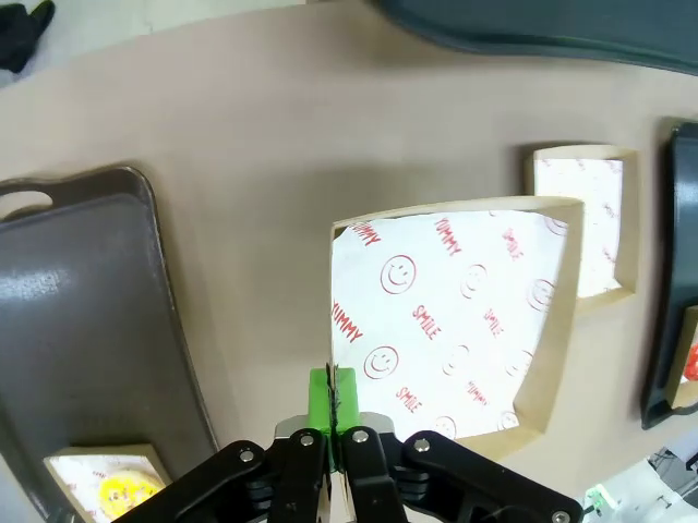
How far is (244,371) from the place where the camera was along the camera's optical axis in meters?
0.315

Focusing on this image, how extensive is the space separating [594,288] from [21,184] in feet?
1.685

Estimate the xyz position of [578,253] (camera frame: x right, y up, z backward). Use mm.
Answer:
(122, 8, -179)

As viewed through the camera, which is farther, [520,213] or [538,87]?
[538,87]

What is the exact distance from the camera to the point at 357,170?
0.948ft

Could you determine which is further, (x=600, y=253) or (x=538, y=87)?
(x=600, y=253)

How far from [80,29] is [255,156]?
7.75 inches

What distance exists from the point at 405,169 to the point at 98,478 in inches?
15.47

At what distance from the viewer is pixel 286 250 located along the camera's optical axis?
297 millimetres

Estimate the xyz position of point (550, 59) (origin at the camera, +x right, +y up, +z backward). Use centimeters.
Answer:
(18.6, 18.8, -28.5)

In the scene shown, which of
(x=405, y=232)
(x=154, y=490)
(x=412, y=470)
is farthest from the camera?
(x=154, y=490)

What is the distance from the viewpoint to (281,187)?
0.285m

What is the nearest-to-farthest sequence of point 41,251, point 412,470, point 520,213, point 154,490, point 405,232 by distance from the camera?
point 412,470 < point 405,232 < point 520,213 < point 41,251 < point 154,490

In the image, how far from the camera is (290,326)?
1.022 ft

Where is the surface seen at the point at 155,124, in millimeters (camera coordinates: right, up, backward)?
(-140, 109, -261)

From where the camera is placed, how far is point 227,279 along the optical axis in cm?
29.6

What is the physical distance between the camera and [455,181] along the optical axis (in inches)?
11.83

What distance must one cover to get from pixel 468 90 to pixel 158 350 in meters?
0.329

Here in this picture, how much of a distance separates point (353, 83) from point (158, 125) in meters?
0.150

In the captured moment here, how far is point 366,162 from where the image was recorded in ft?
0.947

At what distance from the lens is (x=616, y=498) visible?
548 mm

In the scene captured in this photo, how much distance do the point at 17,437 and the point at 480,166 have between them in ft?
1.773

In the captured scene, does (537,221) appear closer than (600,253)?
Yes
